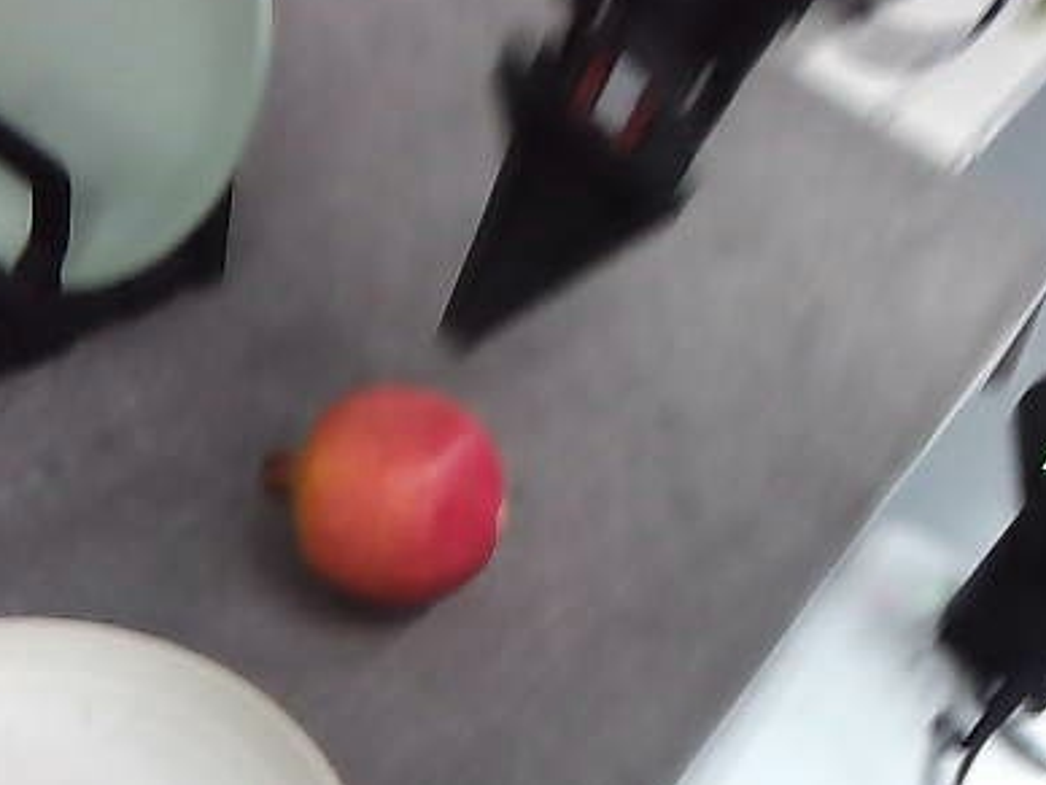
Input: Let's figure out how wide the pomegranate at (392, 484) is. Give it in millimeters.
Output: about 81 mm
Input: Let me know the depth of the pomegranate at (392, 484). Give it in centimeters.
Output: about 42.8 cm
